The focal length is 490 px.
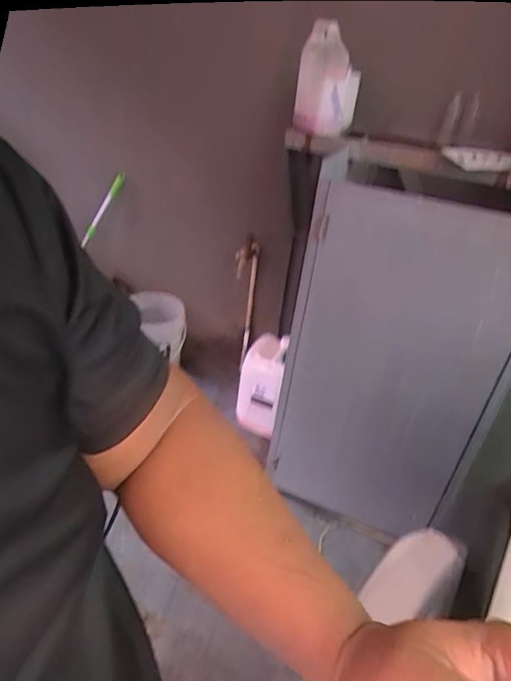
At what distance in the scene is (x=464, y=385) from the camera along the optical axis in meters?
1.345

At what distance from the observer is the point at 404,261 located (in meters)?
1.269

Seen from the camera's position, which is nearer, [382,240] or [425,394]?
[382,240]

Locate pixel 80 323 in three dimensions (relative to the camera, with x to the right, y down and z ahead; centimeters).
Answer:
(-9.8, -0.9, 27.0)

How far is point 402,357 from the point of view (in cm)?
143.5

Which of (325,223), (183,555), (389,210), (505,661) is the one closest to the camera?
(505,661)

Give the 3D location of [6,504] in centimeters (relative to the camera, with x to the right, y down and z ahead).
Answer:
(-11.1, 7.3, 21.8)

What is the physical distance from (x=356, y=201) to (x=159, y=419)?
99.0cm

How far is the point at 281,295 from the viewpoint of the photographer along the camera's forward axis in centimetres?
192.1

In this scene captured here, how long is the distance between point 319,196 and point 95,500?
1.126m

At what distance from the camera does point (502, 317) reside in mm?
1231

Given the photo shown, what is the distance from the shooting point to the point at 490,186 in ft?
4.533

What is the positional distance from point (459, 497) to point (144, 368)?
52.36 inches

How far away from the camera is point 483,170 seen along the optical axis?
1.316 meters

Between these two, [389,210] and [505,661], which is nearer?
[505,661]

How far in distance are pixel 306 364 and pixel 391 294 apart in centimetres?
40.2

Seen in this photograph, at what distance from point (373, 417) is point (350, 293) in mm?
405

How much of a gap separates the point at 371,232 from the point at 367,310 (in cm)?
26.2

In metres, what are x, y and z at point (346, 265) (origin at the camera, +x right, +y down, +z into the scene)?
(0.258, -0.214, 1.376)

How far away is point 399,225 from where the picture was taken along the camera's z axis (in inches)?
46.89

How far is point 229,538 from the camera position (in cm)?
34.1

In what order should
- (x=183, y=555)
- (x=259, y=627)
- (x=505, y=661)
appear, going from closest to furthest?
(x=505, y=661)
(x=259, y=627)
(x=183, y=555)
